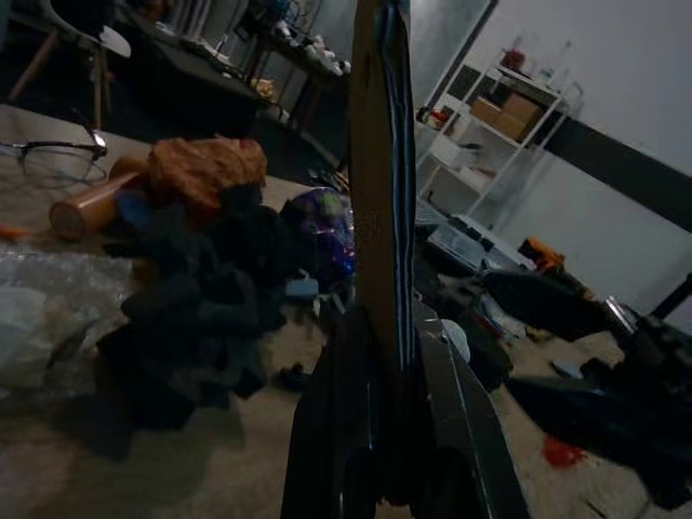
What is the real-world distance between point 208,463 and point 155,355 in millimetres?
63

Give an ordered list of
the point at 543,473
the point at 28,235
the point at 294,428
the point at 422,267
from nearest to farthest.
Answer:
1. the point at 294,428
2. the point at 28,235
3. the point at 543,473
4. the point at 422,267

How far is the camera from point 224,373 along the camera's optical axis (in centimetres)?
23.6

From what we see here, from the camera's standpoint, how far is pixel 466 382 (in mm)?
73

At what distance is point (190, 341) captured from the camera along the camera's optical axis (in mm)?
229

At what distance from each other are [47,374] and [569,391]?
0.756 feet

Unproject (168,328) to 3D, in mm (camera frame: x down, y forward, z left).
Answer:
(35, 215, 88)

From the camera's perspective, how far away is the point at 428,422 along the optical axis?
68mm

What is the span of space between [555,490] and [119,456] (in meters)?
0.33

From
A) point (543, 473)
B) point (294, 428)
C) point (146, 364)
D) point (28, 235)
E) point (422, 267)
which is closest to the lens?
point (294, 428)

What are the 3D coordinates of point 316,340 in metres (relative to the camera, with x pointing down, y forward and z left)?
(0.068, 0.360, 0.027)

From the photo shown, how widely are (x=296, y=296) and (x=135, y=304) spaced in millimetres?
181

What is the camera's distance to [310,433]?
68 mm

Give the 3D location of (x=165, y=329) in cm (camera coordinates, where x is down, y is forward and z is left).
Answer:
(3.6, 21.4, 8.9)

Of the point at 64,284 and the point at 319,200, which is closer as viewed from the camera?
the point at 64,284

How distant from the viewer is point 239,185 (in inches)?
13.51

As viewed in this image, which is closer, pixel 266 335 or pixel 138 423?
pixel 138 423

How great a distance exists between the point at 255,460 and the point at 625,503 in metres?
0.36

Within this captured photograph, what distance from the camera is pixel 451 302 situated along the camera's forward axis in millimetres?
450

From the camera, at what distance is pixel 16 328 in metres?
0.19

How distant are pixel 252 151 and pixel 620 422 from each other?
1.146 feet

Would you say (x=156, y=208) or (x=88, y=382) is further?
(x=156, y=208)

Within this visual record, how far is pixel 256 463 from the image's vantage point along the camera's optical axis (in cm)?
24.1
